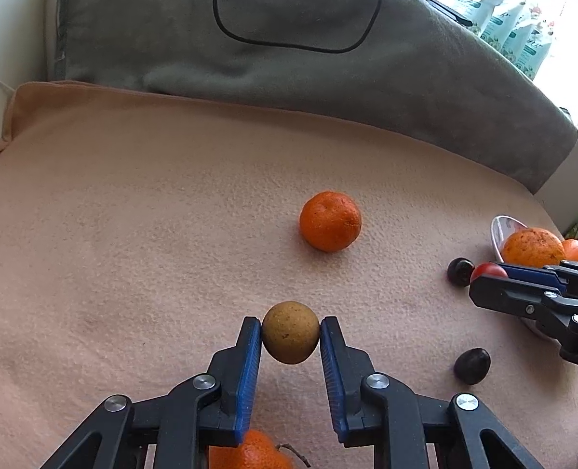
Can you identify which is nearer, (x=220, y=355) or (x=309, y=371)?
(x=220, y=355)

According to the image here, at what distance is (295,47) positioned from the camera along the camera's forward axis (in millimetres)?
230

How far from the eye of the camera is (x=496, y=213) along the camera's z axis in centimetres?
33.3

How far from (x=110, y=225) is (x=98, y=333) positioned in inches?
2.92

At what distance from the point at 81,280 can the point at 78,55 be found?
0.264 meters

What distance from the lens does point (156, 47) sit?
9.55 inches

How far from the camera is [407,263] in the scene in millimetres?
215

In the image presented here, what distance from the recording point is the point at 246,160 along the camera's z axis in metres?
0.245

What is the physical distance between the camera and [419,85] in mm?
286

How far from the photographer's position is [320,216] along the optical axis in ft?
0.609

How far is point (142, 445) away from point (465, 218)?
1.131ft

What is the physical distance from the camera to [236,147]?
25.5 centimetres

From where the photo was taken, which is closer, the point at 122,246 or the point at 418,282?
the point at 122,246

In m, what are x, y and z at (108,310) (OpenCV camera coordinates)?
(-0.094, 0.038, 0.130)

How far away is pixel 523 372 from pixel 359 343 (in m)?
0.156

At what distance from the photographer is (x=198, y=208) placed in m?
0.195

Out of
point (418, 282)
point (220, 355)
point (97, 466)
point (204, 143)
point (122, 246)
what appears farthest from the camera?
point (204, 143)

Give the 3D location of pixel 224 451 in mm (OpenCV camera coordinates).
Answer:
(-23, 75, 82)

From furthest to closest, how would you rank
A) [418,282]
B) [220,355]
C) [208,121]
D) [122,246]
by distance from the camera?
[208,121] → [418,282] → [122,246] → [220,355]

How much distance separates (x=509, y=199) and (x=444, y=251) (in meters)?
0.263

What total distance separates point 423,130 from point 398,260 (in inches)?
8.98

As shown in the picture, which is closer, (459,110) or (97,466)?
(97,466)

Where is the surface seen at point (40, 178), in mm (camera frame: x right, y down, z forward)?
(-196, -47, 171)
